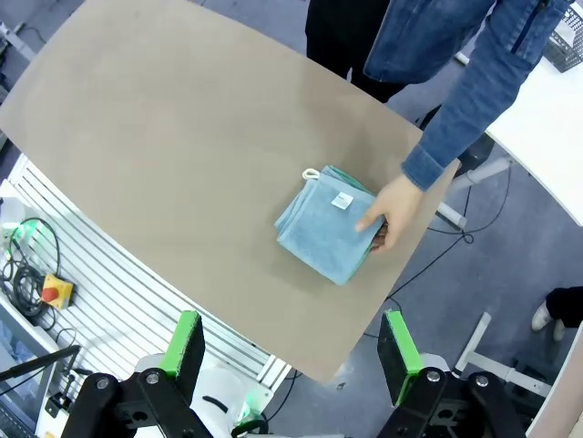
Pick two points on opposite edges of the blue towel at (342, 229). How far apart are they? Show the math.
Actual size ≈ 17.8 cm
Opposite edges: (296, 196), (369, 249)
Apparent size = sqrt((369 - 296)^2 + (249 - 196)^2) = 90 px
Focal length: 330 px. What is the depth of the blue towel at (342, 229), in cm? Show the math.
Distance from the camera = focal length * actual size / apparent size = 330 * 17.8 / 90 = 65.3 cm
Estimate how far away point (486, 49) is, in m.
0.404
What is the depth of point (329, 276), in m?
0.619
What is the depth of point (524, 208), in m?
1.662
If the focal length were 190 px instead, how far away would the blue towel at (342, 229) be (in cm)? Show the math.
Distance from the camera = focal length * actual size / apparent size = 190 * 17.8 / 90 = 37.6 cm
